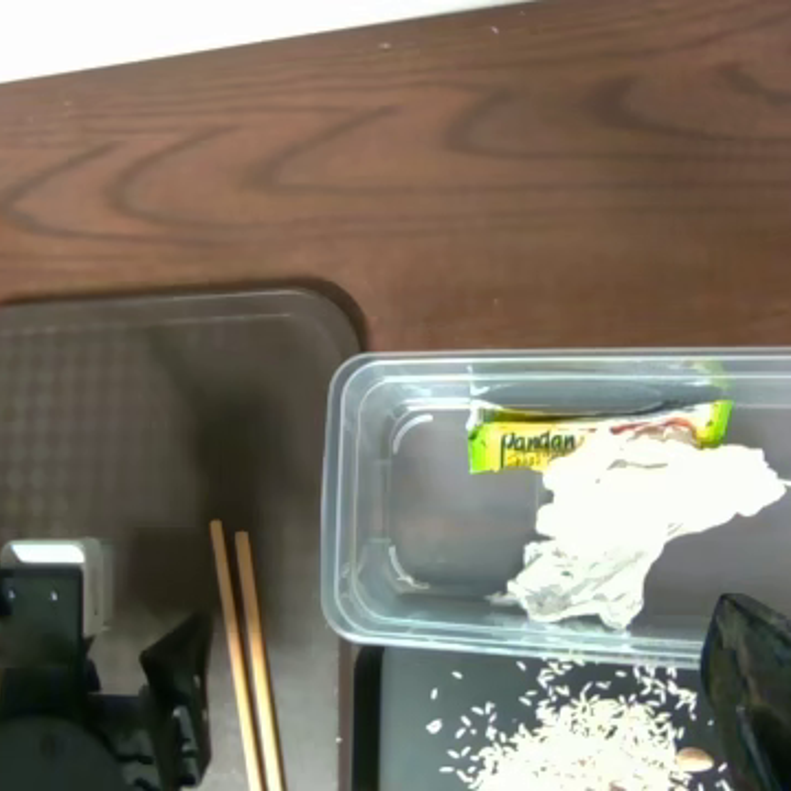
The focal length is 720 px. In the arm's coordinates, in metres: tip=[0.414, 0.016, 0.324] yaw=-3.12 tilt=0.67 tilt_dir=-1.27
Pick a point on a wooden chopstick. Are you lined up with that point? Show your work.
Wooden chopstick: at (244, 541)
Going straight down, the gripper lands at: (464, 574)
Error right in the image ≈ -0.133 m
Error up in the image ≈ 0.017 m
Image right, in the arm's axes = (cos(yaw), sin(yaw)) = (cos(-3.12), sin(-3.12)) = (-1.000, -0.022)
Image up, in the arm's axes = (-sin(yaw), cos(yaw)) = (0.022, -1.000)
Move = error right × image right + error up × image up = -0.133 × (-1.000, -0.022) + 0.017 × (0.022, -1.000) = (0.133, -0.014) m
Goal = tip + move = (0.414, 0.016) + (0.133, -0.014) = (0.547, 0.002) m
Distance to move = √(0.133² + (-0.014)²) = 0.134 m
Lined up (within 0.02 m)? 0.134 ≥ 0.02, so no
